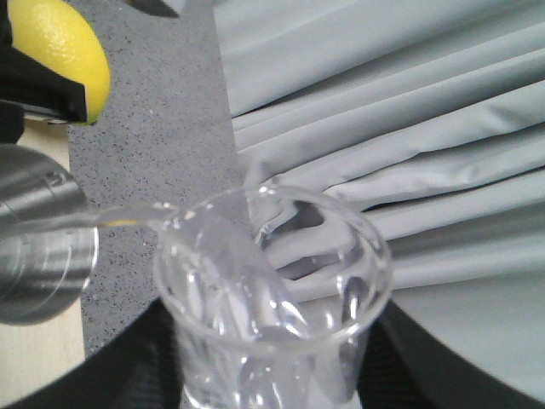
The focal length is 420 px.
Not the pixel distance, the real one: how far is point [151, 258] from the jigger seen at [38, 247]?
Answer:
Roughly 0.284 m
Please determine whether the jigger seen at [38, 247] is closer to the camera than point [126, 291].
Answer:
Yes
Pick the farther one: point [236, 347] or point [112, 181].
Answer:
Point [112, 181]
